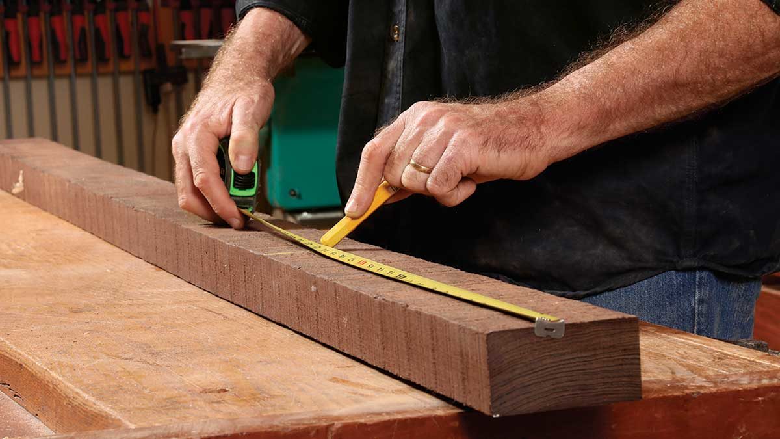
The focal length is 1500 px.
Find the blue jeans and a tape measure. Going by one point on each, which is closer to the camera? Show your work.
Blue jeans: pixel (689, 302), depth ≈ 134.1 cm
Tape measure: pixel (426, 283), depth ≈ 112.7 cm
Depths: 112.7 < 134.1
Closer to the camera: tape measure
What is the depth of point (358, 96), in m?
1.496
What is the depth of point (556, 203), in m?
1.361
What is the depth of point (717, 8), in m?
1.230
